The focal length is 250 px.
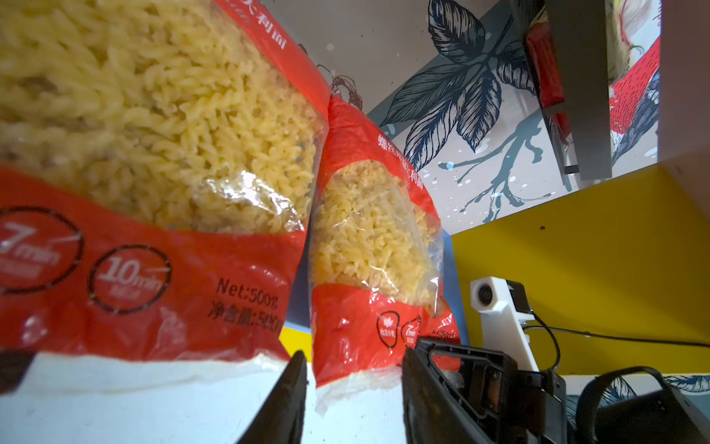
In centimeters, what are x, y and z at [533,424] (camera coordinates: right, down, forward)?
(12.5, 13.5, 17.2)

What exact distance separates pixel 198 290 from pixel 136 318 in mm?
18

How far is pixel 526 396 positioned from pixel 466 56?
435mm

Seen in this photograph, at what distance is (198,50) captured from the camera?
109 mm

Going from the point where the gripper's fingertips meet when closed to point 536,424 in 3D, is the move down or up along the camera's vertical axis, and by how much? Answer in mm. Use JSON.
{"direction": "down", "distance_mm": 83}

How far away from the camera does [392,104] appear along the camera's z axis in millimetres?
473

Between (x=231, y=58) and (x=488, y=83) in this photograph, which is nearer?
(x=231, y=58)

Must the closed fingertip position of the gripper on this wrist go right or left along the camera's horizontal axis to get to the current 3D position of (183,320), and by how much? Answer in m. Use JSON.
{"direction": "left", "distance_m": 0.059}

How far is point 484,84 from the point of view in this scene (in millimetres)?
448

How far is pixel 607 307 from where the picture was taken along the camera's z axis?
26.9 centimetres

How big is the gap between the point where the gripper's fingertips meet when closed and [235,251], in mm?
63

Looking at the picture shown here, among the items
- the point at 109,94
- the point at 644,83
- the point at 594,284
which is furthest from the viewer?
the point at 644,83

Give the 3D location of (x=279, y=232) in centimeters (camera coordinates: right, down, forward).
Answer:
(-3.7, 0.7, 12.5)

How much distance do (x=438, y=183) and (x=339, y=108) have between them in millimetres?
523

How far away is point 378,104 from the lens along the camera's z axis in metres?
0.472

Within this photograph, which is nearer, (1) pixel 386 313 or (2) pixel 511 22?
(1) pixel 386 313

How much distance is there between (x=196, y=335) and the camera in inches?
3.50

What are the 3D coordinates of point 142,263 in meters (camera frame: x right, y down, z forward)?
(-0.072, 0.015, 0.085)

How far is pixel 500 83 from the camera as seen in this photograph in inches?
17.66

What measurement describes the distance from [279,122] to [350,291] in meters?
0.098

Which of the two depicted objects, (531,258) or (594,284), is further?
(531,258)

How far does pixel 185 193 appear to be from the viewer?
0.099 m

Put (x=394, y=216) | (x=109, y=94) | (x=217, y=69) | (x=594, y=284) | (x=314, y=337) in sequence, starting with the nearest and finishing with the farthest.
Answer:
(x=109, y=94)
(x=217, y=69)
(x=314, y=337)
(x=394, y=216)
(x=594, y=284)

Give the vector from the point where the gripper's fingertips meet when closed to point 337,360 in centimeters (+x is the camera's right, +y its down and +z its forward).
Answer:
(-0.7, 1.8, 3.4)

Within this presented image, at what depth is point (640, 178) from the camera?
29.5cm

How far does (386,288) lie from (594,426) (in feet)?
0.680
